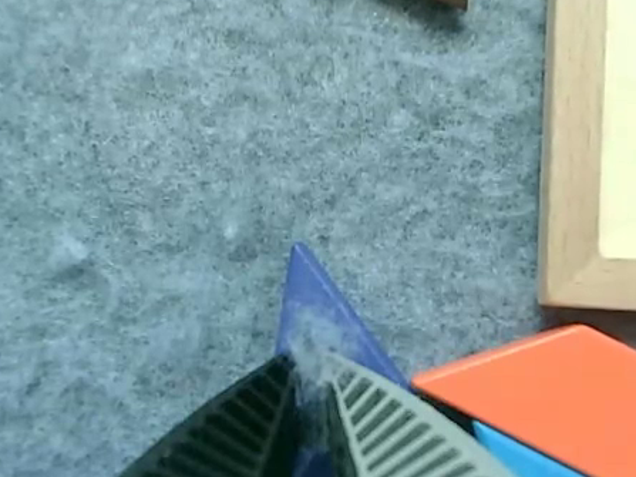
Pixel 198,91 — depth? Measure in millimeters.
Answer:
140 mm
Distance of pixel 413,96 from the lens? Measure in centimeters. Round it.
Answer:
13 cm
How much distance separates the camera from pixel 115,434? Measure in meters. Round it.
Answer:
0.13 m
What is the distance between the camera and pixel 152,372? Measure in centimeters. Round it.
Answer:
13 cm
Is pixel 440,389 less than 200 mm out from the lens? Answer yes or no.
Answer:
yes
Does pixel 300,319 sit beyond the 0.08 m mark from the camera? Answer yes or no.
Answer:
yes
